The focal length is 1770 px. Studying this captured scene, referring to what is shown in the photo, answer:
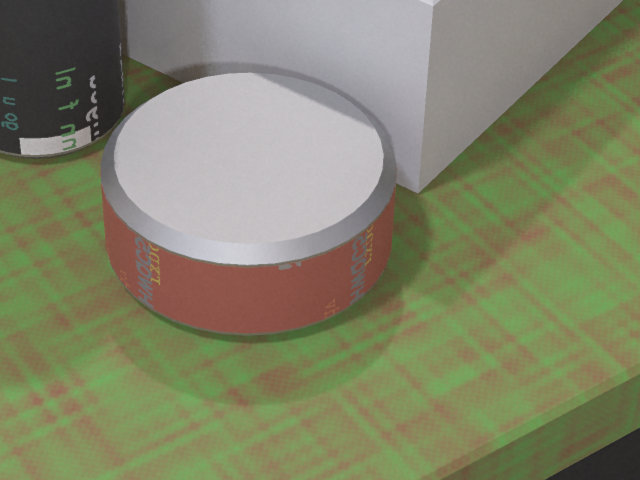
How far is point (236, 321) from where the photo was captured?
491mm

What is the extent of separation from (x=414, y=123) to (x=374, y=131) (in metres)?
0.02

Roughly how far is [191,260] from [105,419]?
0.05m

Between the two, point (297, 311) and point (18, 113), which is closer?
point (297, 311)

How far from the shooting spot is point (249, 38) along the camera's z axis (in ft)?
1.82

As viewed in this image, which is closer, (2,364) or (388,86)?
(2,364)

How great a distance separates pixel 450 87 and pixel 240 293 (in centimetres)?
10.0

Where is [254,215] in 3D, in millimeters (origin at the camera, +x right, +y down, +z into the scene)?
(-18, -7, 486)

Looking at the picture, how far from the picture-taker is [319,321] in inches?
19.64

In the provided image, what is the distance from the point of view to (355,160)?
1.654ft

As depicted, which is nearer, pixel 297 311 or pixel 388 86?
pixel 297 311

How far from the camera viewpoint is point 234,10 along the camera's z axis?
1.809 feet

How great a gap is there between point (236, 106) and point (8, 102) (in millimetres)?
72

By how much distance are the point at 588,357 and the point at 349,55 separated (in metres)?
0.12

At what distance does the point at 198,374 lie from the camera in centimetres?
48.9

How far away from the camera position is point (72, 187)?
54.6 centimetres

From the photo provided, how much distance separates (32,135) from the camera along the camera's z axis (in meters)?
0.54

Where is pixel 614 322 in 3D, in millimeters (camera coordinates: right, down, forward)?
(85, 24, 508)

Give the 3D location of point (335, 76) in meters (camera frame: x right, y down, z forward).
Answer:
(0.005, -0.050, 0.540)

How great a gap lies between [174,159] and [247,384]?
6.8 cm

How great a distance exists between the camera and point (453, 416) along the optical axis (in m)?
0.48
